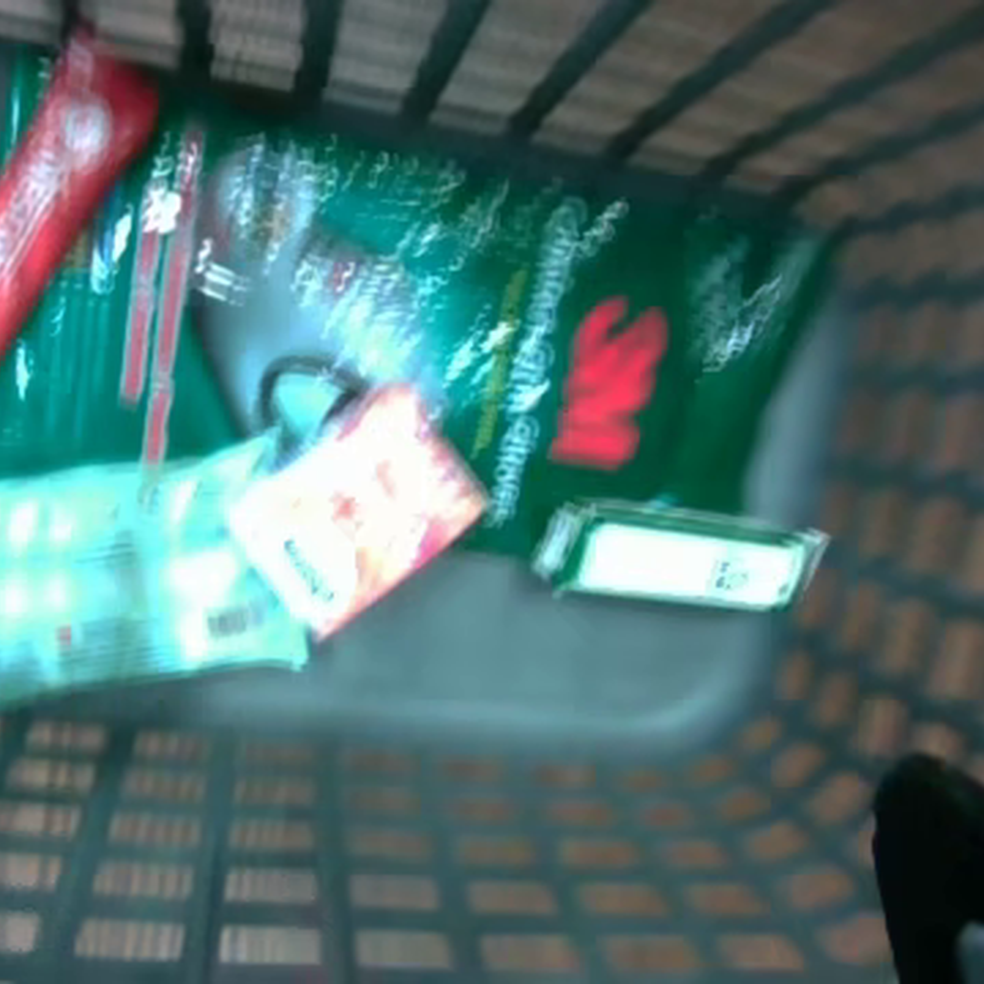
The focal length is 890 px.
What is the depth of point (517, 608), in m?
0.341
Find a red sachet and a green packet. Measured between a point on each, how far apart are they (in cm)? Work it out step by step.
Red sachet: at (88, 132), depth ≈ 27.5 cm
Green packet: at (635, 550), depth ≈ 31.9 cm
Offset across the image ≈ 22.4 cm
Depth offset = 31.9 - 27.5 = 4.4 cm
Distance = sqrt(offset across the image^2 + depth offset^2) = sqrt(22.4^2 + 4.4^2) = 22.8 cm
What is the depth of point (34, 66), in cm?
27.8
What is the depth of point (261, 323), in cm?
30.8
